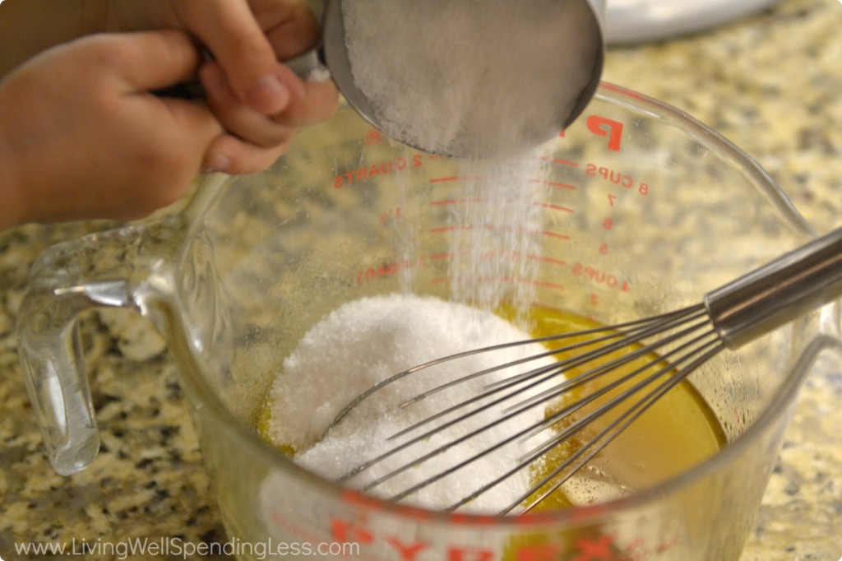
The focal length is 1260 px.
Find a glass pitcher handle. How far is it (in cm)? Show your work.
Location: (57, 326)
Endpoints: (49, 461), (123, 229)
Apparent span = sqrt((123 - 49)^2 + (461 - 229)^2) = 244 px
Real span: about 8.0 cm
Depth = focal length * real span / apparent span = 1260 * 8.0 / 244 = 41.3 cm
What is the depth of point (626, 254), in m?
0.537
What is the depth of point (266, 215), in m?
0.487
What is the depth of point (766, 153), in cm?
59.4
